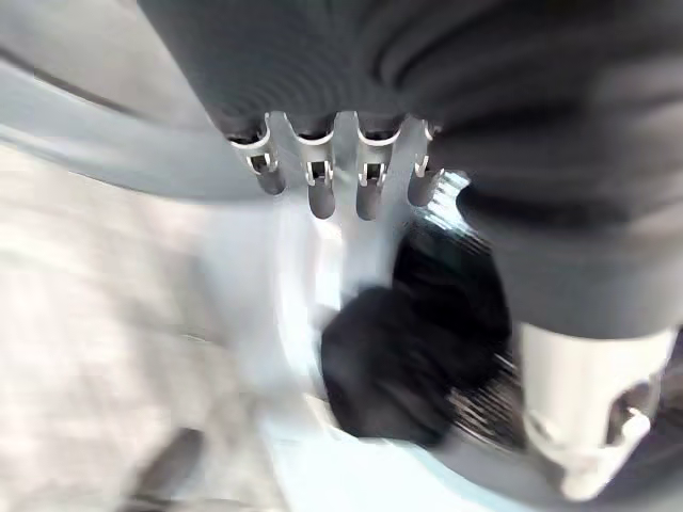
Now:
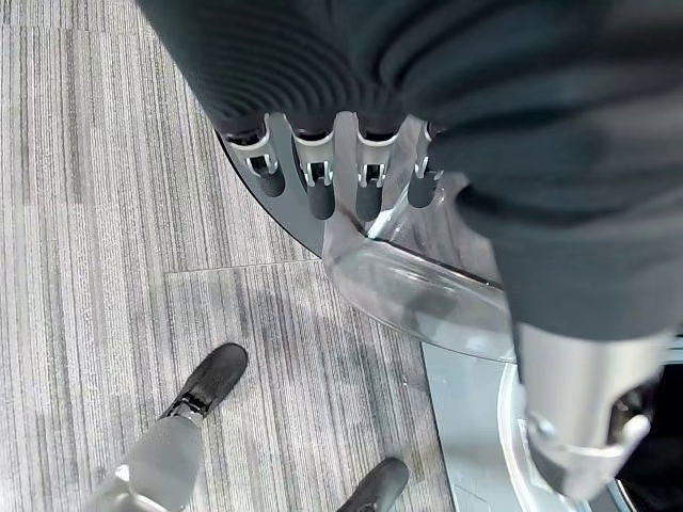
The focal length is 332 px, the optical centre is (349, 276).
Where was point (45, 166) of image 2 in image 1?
out of view
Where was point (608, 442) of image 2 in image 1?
on the gripper
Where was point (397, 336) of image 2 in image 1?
[186, 282]
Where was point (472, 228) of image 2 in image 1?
on the gripper
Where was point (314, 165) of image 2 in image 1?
on the gripper
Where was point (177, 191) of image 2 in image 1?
out of view
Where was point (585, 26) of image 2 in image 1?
on the gripper
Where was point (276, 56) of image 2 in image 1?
on the gripper
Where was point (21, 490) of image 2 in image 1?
out of view
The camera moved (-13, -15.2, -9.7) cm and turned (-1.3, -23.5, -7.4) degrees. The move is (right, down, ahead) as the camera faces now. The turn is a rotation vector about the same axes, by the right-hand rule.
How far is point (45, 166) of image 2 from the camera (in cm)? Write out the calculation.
Match in image 1: out of view, so can't triangulate
Depth by eye ~ 56.3 cm
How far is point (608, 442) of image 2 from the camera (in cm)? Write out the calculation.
Match in image 1: it moves with the camera, so can't triangulate
Depth by eye ~ 9.3 cm
